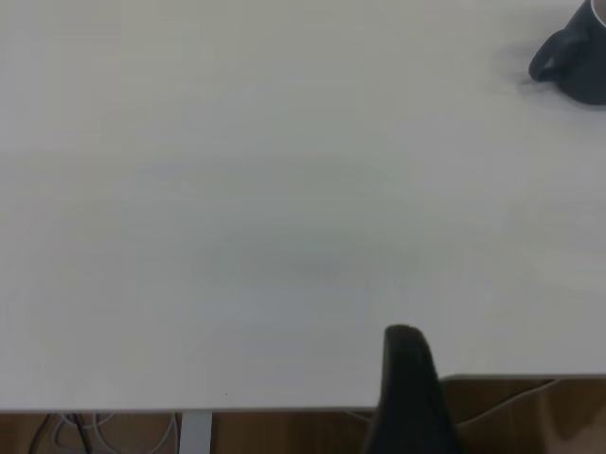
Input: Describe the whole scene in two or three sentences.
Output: A mostly bare white tabletop fills most of the view, with part of a dark mug with a handle in the top right corner. A dark, blurry shape, probably part of the gripper, rises from the bottom edge. Below the table's edge there is a brown floor with some cables on it.
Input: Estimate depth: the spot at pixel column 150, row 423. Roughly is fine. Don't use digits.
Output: Fifty-eight inches
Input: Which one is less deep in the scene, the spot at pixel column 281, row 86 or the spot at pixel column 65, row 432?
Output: The spot at pixel column 281, row 86
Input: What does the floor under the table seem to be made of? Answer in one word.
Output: Wood
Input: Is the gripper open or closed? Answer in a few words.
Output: Can't tell from this view
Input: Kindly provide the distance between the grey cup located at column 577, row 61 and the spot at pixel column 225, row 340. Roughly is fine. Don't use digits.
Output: Sixteen inches
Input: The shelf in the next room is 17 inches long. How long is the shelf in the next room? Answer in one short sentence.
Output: The shelf in the next room is 17 inches long.
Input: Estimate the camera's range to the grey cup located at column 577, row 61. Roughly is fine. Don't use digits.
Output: Twenty-two inches
